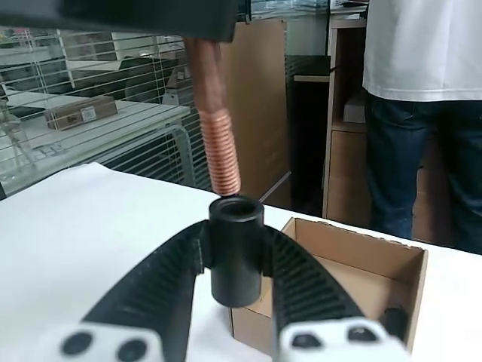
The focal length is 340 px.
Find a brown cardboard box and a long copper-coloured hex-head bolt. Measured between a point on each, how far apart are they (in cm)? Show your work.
Brown cardboard box: at (62, 117), depth ~ 104.7 cm
Long copper-coloured hex-head bolt: at (203, 52), depth ~ 10.4 cm
Difference across the image ~ 57.4 cm
Depth difference = 104.7 - 10.4 = 94.3 cm
Straight-line distance = sqrt(difference across the image**2 + depth difference**2) = sqrt(57.4**2 + 94.3**2) = 110.4 cm
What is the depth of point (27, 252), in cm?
49.4
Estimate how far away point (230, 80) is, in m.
1.226
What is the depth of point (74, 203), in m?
0.614
